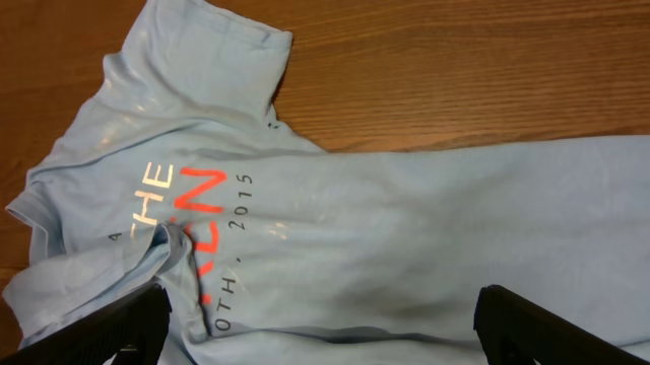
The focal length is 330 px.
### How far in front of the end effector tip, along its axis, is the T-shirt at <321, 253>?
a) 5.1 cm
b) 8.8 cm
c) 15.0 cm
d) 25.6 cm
c

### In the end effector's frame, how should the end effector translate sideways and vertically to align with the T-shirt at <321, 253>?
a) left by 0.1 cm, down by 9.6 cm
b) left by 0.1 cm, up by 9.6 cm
a

